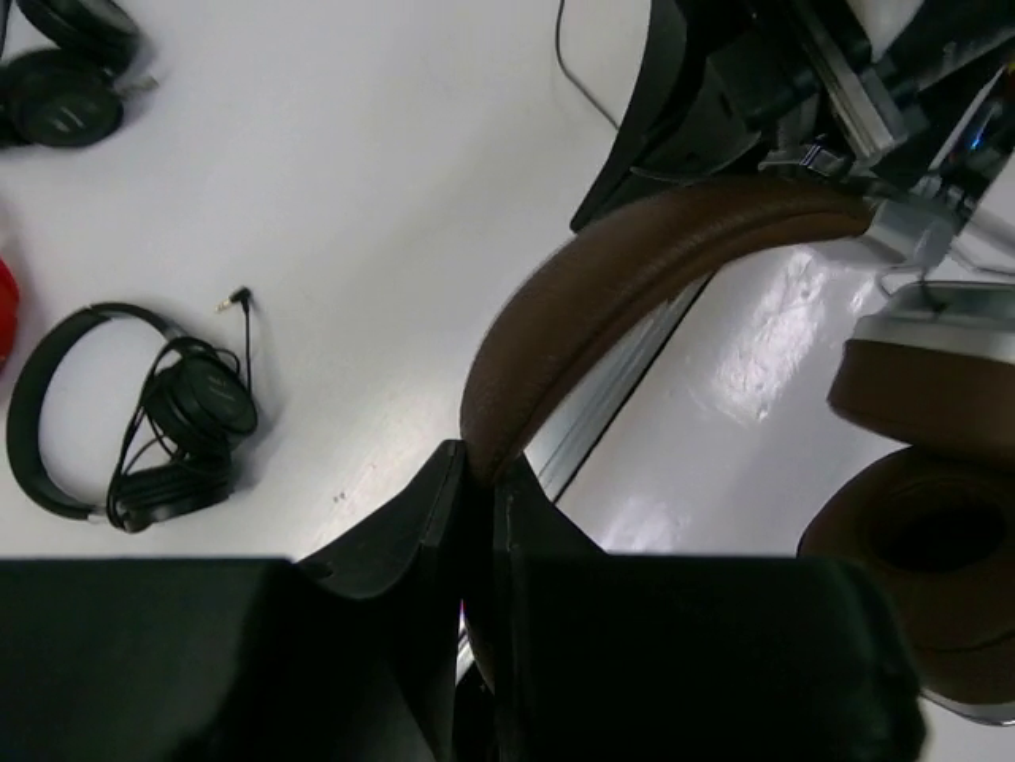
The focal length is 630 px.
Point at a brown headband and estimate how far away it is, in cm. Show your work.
Position in the image: (631, 261)
Edges: (462, 407), (798, 181)
Span in the image = sqrt((798 - 462)^2 + (407 - 181)^2) = 405 px
Physical span ≈ 7.9 cm
Depth = focal length * physical span / span in the image = 630 * 7.9 / 405 = 12.3 cm
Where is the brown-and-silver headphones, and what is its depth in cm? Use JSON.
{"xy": [925, 380], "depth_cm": 19.2}
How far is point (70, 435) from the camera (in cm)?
43.8
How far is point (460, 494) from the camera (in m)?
0.110
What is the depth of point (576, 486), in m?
0.431
